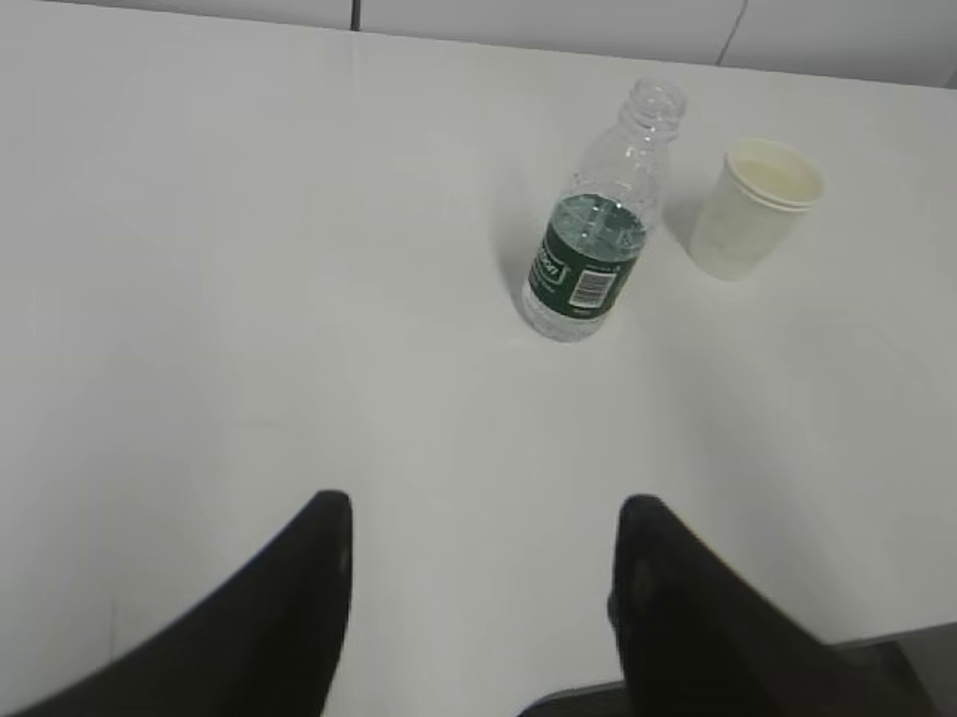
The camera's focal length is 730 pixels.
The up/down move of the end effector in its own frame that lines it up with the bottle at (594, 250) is 3.5 cm down.
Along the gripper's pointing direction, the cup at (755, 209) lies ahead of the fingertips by 40.2 cm.
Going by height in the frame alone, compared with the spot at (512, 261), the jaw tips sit lower.
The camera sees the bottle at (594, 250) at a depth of 42.5 cm.
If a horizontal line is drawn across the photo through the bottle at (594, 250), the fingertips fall below it.
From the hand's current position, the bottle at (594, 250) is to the right.
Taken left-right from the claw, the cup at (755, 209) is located 18.4 cm to the right.
